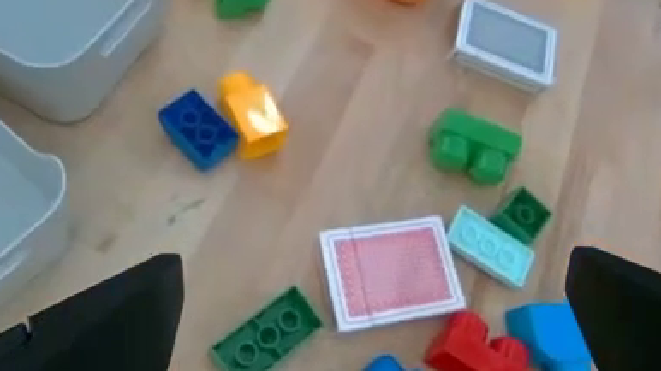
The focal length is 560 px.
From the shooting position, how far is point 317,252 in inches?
14.90

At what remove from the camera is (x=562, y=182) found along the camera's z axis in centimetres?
45.6

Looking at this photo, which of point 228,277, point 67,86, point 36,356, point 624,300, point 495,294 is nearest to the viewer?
point 36,356

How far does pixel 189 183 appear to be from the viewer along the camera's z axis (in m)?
0.373

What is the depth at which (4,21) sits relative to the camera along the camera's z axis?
1.249 feet

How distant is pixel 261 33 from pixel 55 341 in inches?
15.46

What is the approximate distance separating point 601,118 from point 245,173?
0.324 meters

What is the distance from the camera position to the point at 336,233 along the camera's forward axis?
36.8cm

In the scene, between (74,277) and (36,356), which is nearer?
(36,356)

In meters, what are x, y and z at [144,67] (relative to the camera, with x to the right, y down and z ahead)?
(-0.135, -0.086, 0.398)

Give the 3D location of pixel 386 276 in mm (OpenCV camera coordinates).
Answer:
(36, 59, 366)

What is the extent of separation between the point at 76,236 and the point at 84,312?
29.1 centimetres

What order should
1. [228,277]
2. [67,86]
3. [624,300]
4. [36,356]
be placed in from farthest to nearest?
1. [228,277]
2. [67,86]
3. [624,300]
4. [36,356]

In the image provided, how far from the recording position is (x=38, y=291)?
1.064 ft

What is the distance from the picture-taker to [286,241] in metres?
0.375

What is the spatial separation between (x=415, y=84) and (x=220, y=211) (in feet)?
0.637

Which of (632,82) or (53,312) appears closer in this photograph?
(53,312)

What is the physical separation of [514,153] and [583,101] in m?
0.131

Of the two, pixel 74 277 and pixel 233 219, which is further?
pixel 233 219

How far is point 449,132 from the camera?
41.3 centimetres

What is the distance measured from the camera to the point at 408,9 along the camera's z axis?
1.592 ft

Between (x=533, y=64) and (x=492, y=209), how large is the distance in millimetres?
141

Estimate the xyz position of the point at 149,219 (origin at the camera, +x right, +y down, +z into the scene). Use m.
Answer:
(-0.117, 0.022, 0.357)
